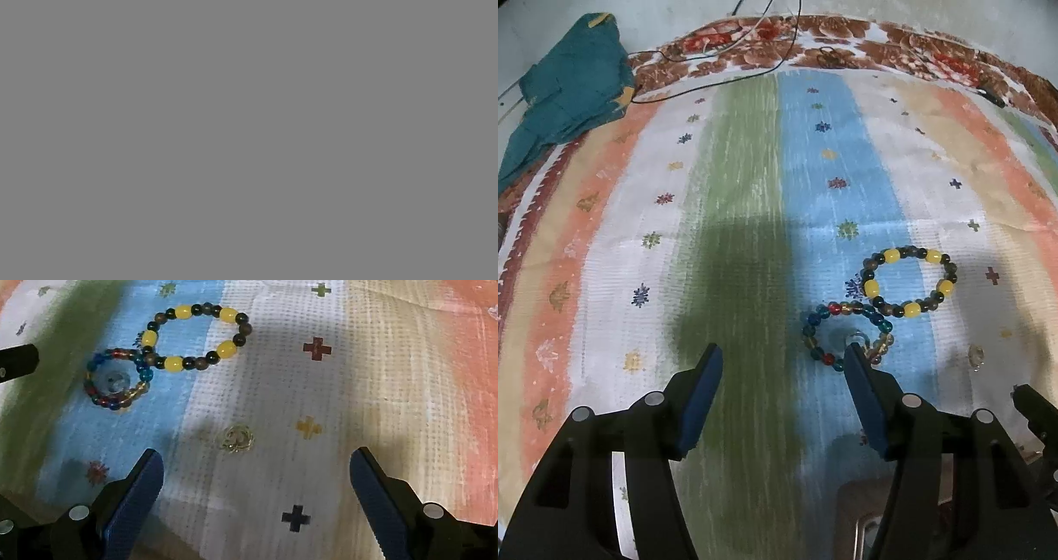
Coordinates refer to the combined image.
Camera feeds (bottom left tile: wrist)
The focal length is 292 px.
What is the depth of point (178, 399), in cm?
20.0
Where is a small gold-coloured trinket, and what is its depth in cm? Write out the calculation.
Pixel: (237, 439)
Edge pixels: (224, 434), (252, 445)
Span in pixels = sqrt((252 - 224)^2 + (445 - 434)^2) = 30 px
Physical span: about 1.9 cm
Depth = focal length * physical span / span in pixels = 292 * 1.9 / 30 = 18.5 cm
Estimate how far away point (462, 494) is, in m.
0.147
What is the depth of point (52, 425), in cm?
19.7
